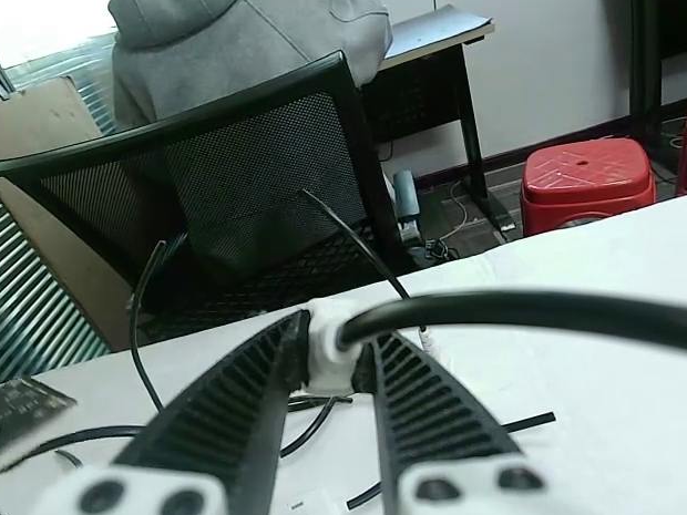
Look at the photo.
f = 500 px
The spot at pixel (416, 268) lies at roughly 78.2 cm from the camera.
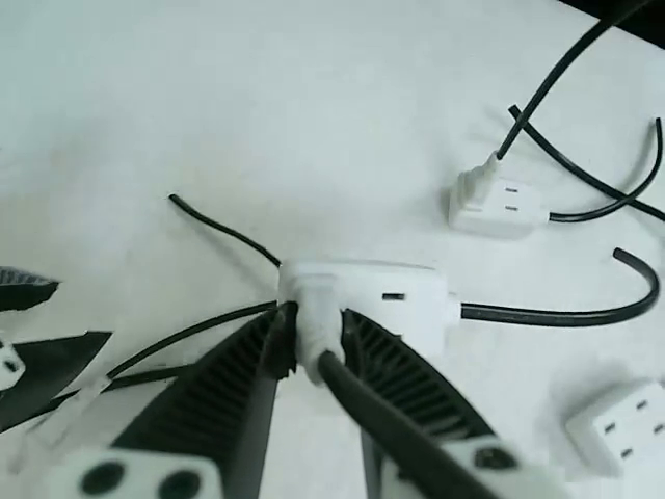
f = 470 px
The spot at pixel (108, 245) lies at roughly 27.4 cm from the camera.
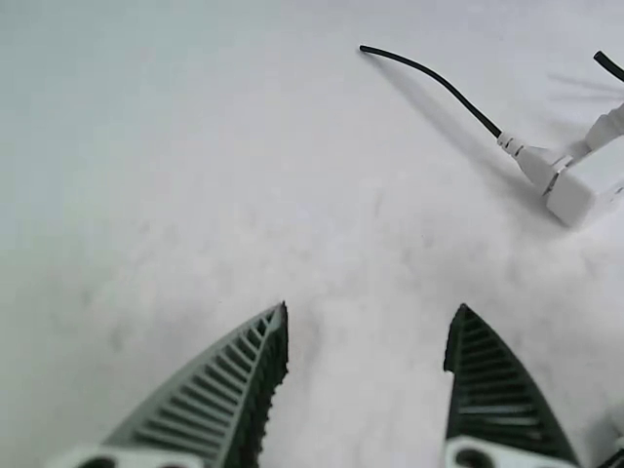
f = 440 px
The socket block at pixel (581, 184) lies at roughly 20.5 cm from the camera.
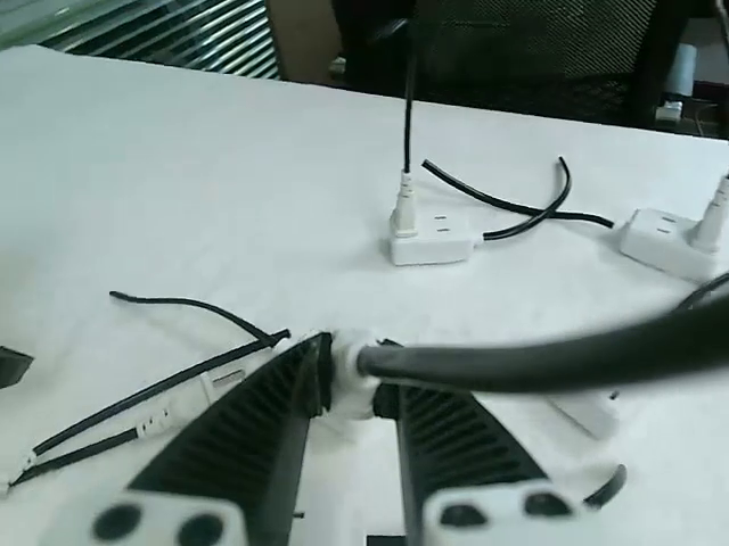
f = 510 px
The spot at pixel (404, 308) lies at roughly 28.9 cm from the camera.
